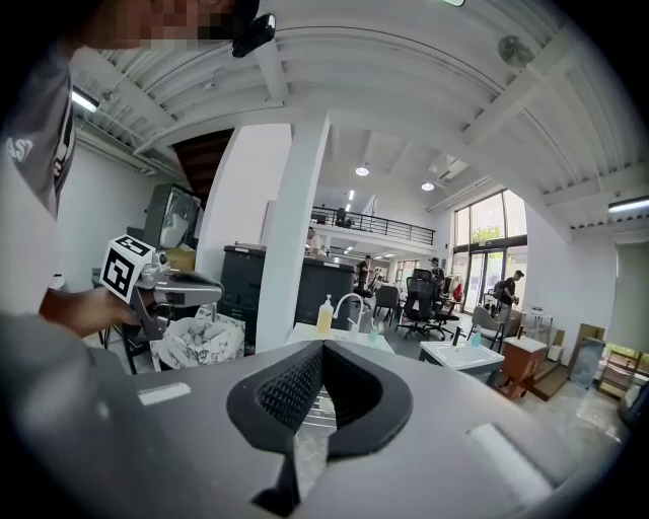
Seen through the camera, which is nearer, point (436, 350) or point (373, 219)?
point (436, 350)

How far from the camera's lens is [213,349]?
0.65m

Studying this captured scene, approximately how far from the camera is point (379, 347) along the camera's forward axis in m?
0.99

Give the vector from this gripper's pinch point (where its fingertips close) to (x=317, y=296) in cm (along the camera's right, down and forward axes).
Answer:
(-4.7, 23.6, 118.6)

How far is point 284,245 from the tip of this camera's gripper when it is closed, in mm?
923

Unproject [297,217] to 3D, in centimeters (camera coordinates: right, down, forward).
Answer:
(-17.5, -29.9, 97.8)

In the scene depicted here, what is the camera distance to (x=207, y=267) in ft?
4.29

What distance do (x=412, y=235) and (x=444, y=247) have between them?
149.3 centimetres

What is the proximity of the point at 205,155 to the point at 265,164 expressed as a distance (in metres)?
1.06

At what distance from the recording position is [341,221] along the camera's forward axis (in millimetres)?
6492

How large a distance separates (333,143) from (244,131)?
15.050 feet

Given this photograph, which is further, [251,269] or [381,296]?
[381,296]

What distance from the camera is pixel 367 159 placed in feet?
16.92

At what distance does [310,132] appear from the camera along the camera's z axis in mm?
977

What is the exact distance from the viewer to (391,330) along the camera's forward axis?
2.56 m

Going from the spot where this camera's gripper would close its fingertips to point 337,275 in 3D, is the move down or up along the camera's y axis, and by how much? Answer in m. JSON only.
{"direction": "down", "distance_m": 0.055}

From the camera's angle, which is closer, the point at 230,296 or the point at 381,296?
the point at 230,296

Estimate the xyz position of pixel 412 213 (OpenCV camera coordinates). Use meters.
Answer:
(3.999, -2.251, 6.229)

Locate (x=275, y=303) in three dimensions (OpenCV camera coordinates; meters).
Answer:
(-0.326, 0.273, 0.980)

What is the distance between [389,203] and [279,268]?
6731mm

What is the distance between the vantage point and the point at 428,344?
1.07 metres

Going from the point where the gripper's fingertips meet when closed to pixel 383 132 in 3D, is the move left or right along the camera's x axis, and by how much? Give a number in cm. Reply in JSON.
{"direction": "right", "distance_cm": 58.8}

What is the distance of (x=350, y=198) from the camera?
6331mm

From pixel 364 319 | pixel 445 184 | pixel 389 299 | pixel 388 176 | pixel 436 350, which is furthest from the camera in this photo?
pixel 388 176

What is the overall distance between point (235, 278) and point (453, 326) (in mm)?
4344

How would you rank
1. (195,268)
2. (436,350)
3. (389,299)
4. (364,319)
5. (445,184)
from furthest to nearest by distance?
(445,184), (364,319), (389,299), (195,268), (436,350)

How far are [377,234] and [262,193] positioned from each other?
5.29 meters
